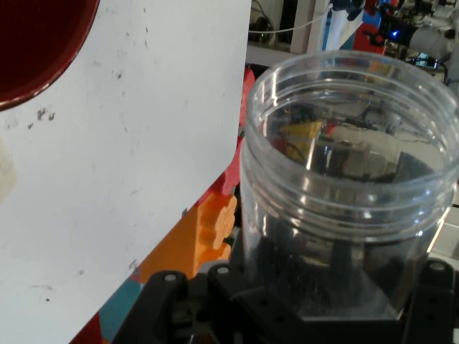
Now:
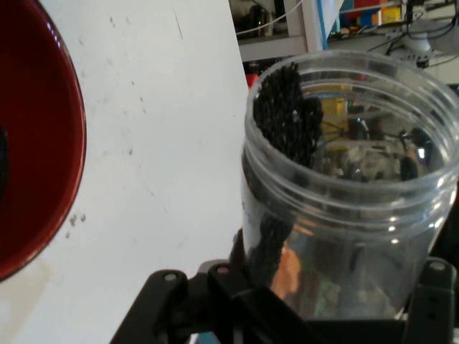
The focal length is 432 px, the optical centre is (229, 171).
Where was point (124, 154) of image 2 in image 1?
[112, 74]
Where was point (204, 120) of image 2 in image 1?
[196, 84]
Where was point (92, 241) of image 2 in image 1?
[52, 145]
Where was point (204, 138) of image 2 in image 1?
[190, 101]
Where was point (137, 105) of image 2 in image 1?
[141, 33]
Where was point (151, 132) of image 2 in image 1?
[145, 67]
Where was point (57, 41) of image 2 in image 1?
out of view
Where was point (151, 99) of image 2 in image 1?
[156, 35]
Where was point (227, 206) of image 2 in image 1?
[188, 178]
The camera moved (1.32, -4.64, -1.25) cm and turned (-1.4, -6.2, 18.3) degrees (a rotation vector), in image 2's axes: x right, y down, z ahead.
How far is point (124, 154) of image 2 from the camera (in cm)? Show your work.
Match in image 1: (112, 74)
Lens distortion: small
With the camera's turn undone = (112, 74) rotated by (1.4, 6.2, -18.3) degrees = (134, 99)
Disparity in y = 99 - 154 = -55 px
Pixels from centre = 99 - 171 = -72 px
Depth = (focal length * move down - pixels from centre * move ahead) / disparity = (432 * (-4.64) - (-72) * (-1.25)) / (-55) = (-2004.48 - 90) / (-55) = -2094.48 / (-55) = 38.1 cm
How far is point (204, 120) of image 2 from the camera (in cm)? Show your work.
Match in image 1: (196, 84)
Lens distortion: small
With the camera's turn undone = (196, 84) rotated by (1.4, 6.2, -18.3) degrees = (215, 81)
Disparity in y = 81 - 120 = -39 px
Pixels from centre = 81 - 171 = -90 px
Depth = (focal length * move down - pixels from centre * move ahead) / disparity = (432 * (-4.64) - (-90) * (-1.25)) / (-39) = (-2004.48 - 112.5) / (-39) = -2116.98 / (-39) = 54.3 cm
